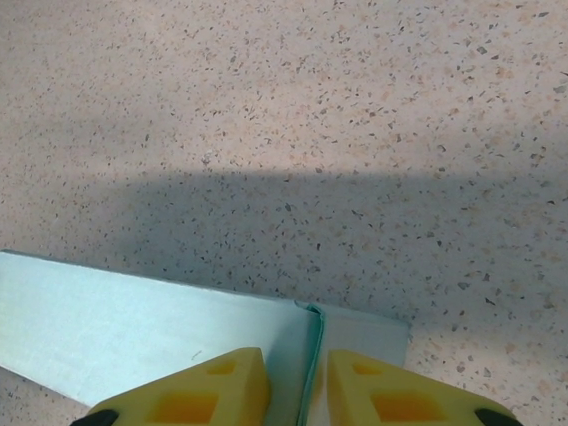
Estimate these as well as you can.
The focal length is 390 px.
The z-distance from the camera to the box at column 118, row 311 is 0.119 m.
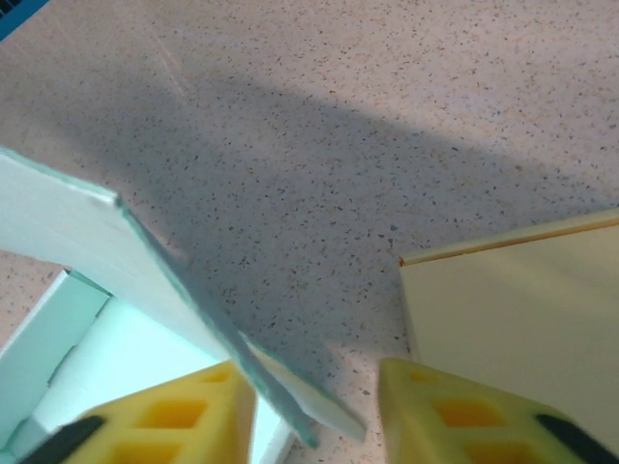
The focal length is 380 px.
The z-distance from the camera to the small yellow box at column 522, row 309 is 0.154 m.
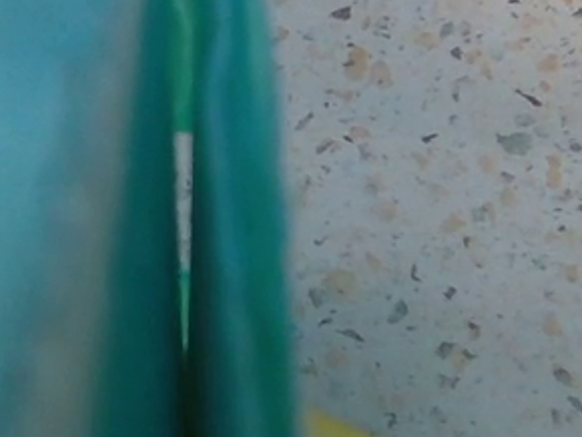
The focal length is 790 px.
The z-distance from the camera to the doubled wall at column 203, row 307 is 0.109 m.
